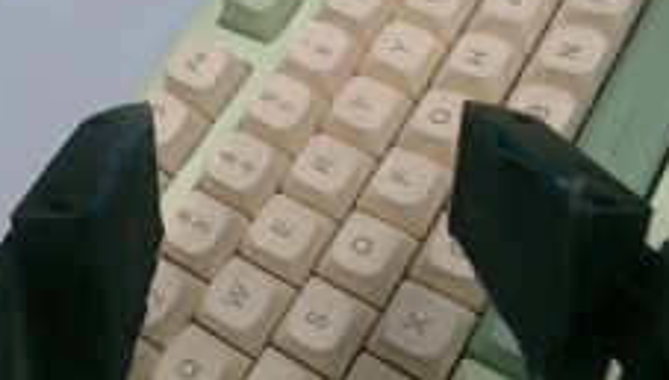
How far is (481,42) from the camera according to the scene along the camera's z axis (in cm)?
16.3

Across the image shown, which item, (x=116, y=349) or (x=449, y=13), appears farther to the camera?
(x=449, y=13)

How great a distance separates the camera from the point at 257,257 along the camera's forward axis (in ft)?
0.486

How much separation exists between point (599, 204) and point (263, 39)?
0.396 feet

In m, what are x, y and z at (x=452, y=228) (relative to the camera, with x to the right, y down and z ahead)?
(0.020, 0.007, 0.114)

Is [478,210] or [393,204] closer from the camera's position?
[478,210]

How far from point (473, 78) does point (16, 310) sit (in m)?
0.122

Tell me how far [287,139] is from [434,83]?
0.039 m

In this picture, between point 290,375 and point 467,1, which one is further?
point 467,1

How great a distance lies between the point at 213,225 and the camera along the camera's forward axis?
0.149 metres

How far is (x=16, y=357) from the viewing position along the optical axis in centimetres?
5.9

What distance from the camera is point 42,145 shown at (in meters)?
0.220

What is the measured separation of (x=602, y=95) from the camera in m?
0.156

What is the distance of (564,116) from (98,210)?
0.364 ft

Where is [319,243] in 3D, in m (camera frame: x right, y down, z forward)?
(-0.004, 0.012, 0.148)

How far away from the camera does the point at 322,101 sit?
6.47 inches

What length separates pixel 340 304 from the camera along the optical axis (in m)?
0.138

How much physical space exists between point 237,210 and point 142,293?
61 millimetres

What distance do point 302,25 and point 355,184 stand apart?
0.054 metres

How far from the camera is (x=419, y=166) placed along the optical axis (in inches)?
5.90

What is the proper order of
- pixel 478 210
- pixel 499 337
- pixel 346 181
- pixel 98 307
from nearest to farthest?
1. pixel 98 307
2. pixel 478 210
3. pixel 499 337
4. pixel 346 181

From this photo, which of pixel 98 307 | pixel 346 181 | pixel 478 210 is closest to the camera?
pixel 98 307

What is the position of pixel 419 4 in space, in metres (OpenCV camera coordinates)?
(0.022, -0.049, 0.172)
